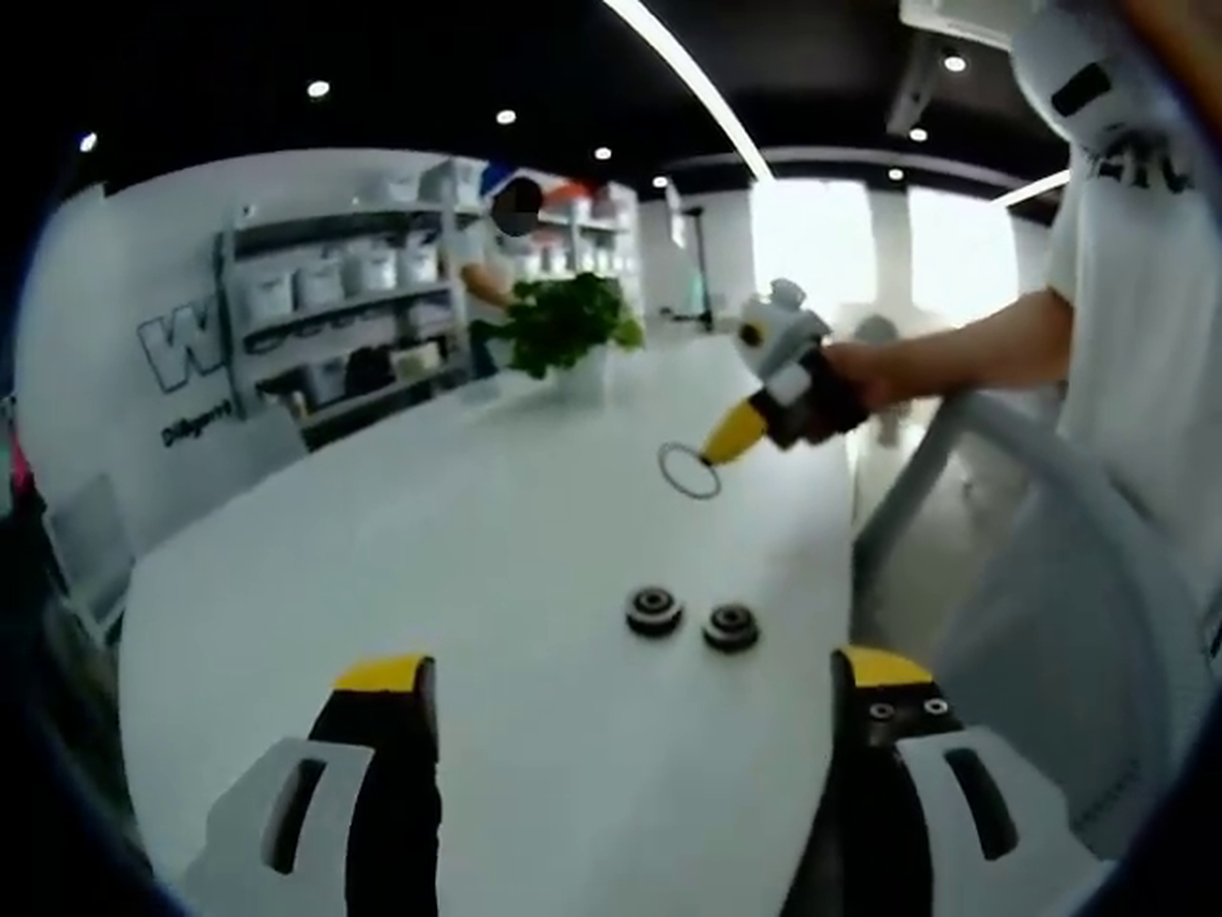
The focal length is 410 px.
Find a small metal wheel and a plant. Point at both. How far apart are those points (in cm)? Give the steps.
Small metal wheel: at (655, 612), depth ~ 29.7 cm
Plant: at (562, 319), depth ~ 84.7 cm
Difference in the image plane ~ 46.7 cm
Depth difference = 84.7 - 29.7 = 55.0 cm
Total distance = sqrt(difference in the image plane**2 + depth difference**2) = sqrt(46.7**2 + 55.0**2) = 72.2 cm
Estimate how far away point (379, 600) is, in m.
0.346
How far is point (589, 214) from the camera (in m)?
3.409
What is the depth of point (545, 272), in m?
3.343
